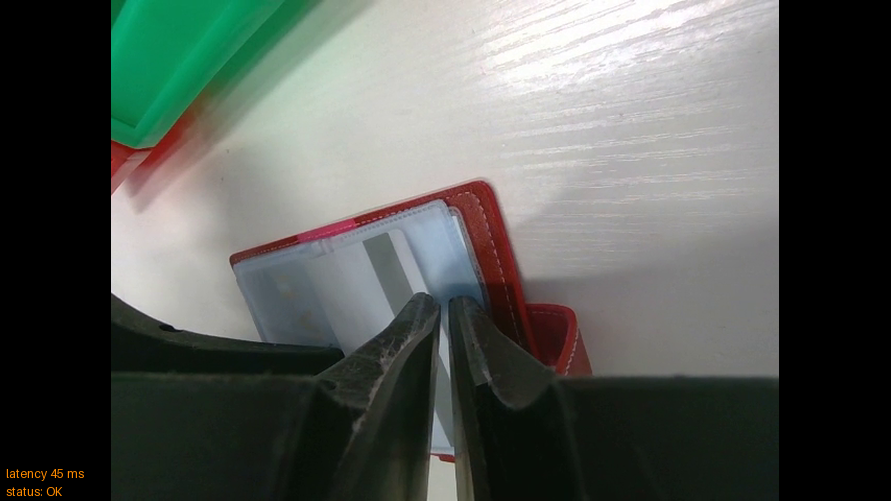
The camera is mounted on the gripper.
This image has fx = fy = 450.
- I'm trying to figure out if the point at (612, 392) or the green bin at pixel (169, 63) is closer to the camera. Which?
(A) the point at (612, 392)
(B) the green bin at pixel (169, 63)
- (A) the point at (612, 392)
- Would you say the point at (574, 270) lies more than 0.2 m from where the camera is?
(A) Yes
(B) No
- (B) No
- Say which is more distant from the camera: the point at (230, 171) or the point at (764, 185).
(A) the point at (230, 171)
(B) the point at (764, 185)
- (A) the point at (230, 171)
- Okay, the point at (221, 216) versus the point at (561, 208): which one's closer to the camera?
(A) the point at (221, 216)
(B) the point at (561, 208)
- (B) the point at (561, 208)
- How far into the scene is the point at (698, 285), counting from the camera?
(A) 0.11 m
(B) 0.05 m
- (A) 0.11 m
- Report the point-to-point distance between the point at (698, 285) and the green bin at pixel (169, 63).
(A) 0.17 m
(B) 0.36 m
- (A) 0.17 m
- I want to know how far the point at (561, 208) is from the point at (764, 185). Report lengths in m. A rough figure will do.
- 0.05 m
